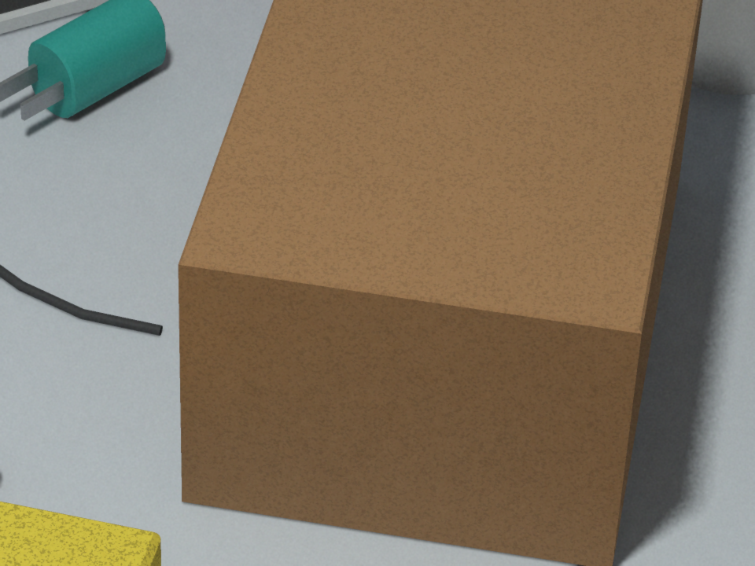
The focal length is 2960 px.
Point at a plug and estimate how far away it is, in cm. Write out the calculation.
Position in the image: (90, 57)
Opposite edges: (33, 89), (161, 16)
Apparent size = √((161 − 33)² + (89 − 16)²) = 147 px
Physical size ≈ 4.8 cm
Depth = focal length × physical size ÷ apparent size = 2960 × 4.8 ÷ 147 = 96.7 cm
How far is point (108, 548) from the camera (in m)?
0.786
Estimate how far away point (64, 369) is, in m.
0.877
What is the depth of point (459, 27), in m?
0.857
